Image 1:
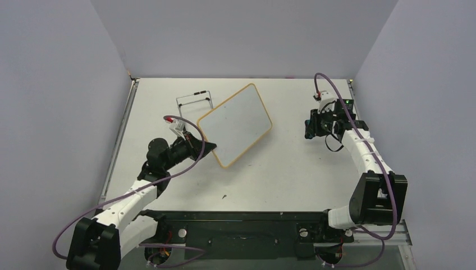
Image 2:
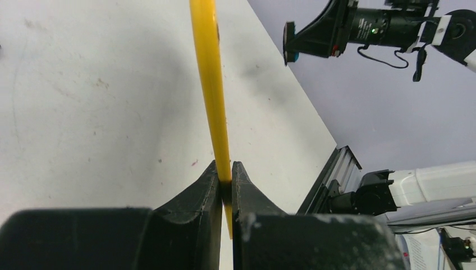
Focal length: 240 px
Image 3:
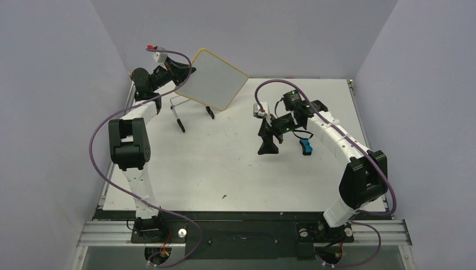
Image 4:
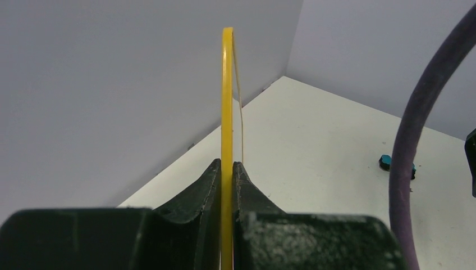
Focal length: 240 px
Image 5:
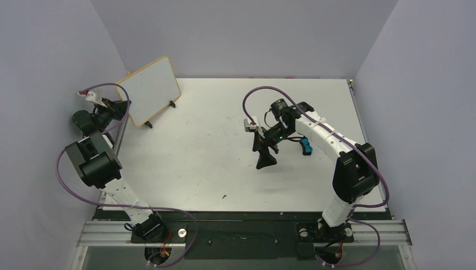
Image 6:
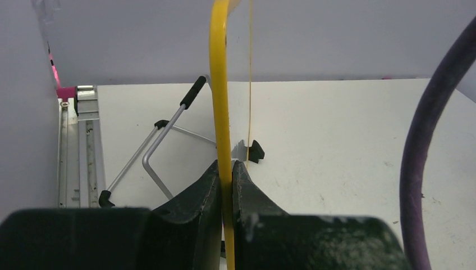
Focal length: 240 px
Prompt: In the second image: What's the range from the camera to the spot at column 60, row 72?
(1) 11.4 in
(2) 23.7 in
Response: 1

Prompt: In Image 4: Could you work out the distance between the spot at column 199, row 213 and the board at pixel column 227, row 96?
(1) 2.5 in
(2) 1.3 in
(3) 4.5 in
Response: 1

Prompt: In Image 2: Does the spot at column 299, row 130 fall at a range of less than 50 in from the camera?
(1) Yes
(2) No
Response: 1

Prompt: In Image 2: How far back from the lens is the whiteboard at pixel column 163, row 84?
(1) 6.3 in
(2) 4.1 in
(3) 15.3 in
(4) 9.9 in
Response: 3

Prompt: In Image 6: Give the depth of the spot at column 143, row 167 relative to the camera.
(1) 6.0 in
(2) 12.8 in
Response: 2

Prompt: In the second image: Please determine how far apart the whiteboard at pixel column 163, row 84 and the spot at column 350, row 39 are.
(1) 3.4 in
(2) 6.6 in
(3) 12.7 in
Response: 3

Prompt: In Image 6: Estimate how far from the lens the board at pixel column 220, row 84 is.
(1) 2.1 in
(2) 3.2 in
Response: 2

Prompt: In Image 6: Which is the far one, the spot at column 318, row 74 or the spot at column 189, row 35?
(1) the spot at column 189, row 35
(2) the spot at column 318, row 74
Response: 2

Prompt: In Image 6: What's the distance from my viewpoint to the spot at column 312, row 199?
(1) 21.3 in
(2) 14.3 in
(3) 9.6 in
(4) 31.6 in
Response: 2

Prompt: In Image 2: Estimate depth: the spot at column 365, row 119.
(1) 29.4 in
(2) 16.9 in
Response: 1

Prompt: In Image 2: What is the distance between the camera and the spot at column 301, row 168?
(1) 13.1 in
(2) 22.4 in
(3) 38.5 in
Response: 2

